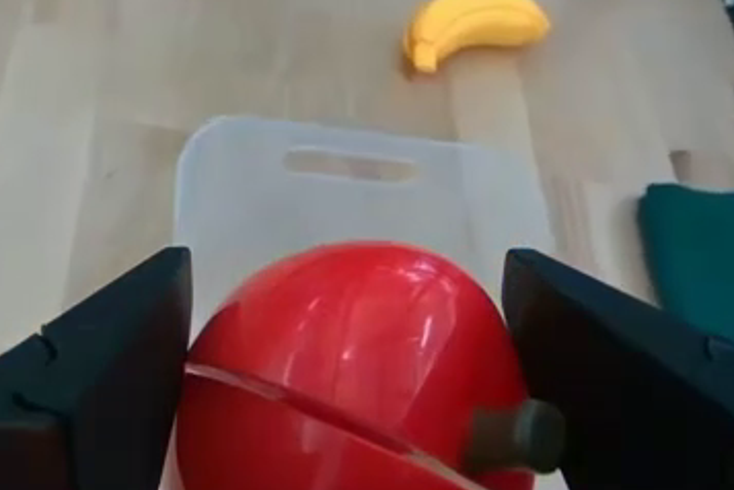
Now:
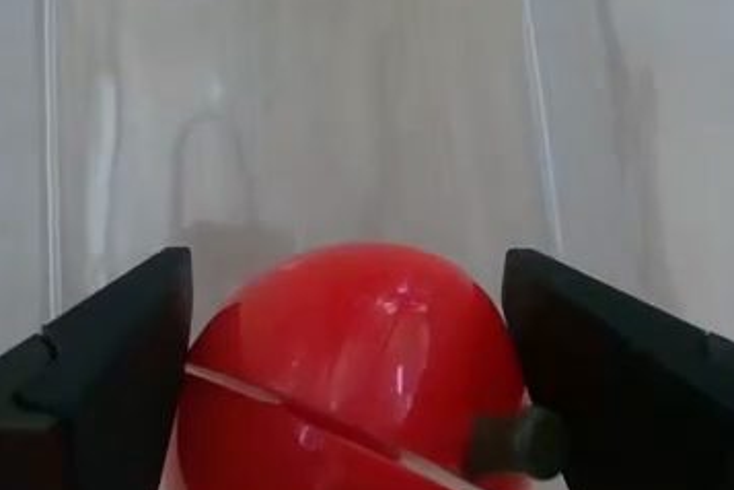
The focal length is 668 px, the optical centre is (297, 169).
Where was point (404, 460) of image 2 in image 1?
moved
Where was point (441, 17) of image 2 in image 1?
hidden
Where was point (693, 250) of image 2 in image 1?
hidden
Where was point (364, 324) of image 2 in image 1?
moved
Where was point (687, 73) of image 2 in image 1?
hidden
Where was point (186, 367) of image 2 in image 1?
on the gripper
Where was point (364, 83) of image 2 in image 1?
hidden
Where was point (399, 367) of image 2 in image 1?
moved
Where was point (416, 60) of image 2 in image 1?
hidden
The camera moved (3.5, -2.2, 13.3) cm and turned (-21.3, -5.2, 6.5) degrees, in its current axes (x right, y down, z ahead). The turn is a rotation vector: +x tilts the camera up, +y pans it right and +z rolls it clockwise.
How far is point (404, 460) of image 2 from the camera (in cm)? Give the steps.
Same point in image 1: it moved, so can't triangulate
Depth by eye ~ 7.8 cm
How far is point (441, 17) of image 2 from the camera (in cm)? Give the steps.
Same point in image 1: hidden, so can't triangulate
Depth by eye ~ 16.3 cm
